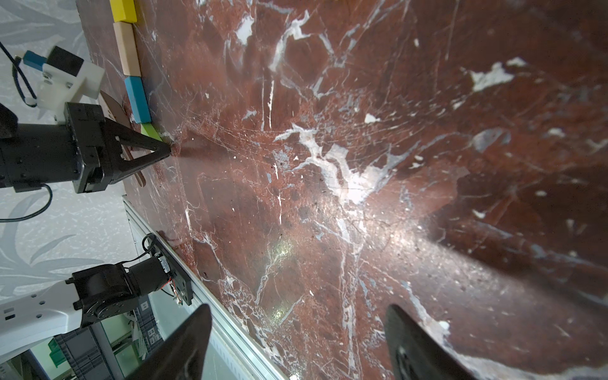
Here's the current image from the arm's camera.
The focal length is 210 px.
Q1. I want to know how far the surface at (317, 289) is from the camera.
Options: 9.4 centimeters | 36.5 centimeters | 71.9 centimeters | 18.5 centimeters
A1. 18.5 centimeters

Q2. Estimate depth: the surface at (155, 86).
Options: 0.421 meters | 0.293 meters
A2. 0.293 meters

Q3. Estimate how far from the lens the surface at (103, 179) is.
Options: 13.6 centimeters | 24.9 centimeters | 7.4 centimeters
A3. 24.9 centimeters

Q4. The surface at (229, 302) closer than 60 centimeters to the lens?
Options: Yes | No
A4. Yes

